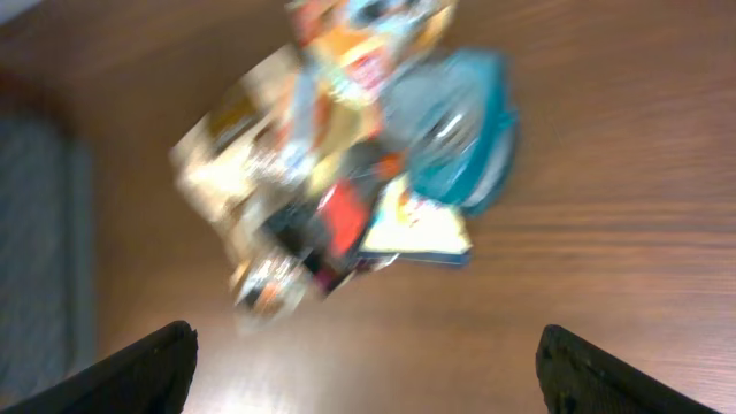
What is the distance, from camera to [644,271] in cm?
24.0

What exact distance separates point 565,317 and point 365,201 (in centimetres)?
16.2

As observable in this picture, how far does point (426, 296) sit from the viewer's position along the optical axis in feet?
0.993

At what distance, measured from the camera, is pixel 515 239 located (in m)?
0.274

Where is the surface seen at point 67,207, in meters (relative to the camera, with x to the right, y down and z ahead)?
(-0.384, 0.002, 0.477)

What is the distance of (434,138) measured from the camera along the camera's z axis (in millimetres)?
161

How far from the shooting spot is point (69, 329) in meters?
0.463

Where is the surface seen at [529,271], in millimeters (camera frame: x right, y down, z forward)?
(120, 48, 270)

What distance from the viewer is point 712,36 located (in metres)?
0.230

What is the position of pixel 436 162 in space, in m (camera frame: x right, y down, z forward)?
(0.031, -0.019, 0.162)

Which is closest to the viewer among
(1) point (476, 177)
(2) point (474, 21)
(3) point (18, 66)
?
(1) point (476, 177)

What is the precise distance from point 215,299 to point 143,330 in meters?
0.131

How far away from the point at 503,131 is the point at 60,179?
0.544 metres

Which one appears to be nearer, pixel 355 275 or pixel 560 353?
pixel 560 353

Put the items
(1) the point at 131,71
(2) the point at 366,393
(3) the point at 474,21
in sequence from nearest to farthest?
(3) the point at 474,21
(2) the point at 366,393
(1) the point at 131,71

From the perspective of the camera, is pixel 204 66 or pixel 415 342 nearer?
pixel 415 342

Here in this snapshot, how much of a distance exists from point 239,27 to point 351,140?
8.26 inches

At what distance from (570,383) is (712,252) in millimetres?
223

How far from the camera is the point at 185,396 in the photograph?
0.092 m

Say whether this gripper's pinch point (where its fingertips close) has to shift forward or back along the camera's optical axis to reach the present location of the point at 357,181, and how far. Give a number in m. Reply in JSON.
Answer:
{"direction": "forward", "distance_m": 0.167}

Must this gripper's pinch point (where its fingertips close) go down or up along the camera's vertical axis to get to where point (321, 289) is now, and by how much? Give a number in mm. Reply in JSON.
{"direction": "down", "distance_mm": 31}

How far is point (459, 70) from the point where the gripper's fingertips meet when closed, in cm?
12.5

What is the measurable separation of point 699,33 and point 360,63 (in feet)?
0.711

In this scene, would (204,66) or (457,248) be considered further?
(204,66)

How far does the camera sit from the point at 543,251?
0.873 feet

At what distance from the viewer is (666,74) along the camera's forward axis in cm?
23.9

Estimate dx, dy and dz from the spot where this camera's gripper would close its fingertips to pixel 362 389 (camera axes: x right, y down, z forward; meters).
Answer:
(-0.001, 0.124, 0.229)
